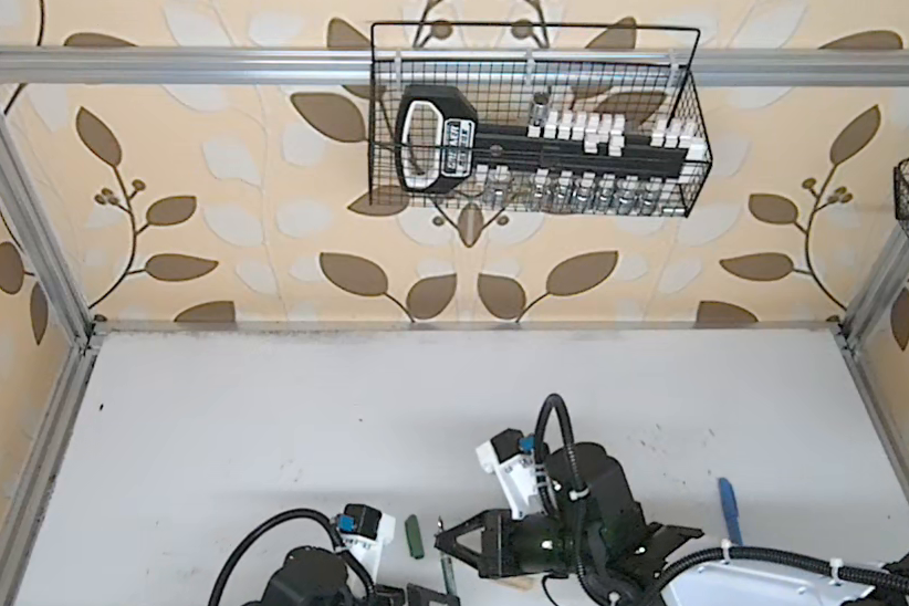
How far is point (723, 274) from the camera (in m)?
1.186
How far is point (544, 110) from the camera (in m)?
0.809
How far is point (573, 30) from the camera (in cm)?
90.6
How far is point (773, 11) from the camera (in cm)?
89.8
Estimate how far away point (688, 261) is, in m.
1.168
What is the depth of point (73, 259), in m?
1.176
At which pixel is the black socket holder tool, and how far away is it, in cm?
(441, 145), 85.2 cm
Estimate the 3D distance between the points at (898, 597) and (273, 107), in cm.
82.9
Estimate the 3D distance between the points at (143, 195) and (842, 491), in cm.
98.9
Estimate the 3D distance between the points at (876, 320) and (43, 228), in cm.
120.4
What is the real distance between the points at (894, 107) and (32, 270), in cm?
114.6
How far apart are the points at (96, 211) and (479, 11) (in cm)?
57.1
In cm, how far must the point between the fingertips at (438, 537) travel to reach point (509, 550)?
10.8
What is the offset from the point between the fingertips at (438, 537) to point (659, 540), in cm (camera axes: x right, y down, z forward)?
19.2, -2.2, -15.5
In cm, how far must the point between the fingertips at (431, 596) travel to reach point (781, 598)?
38.3
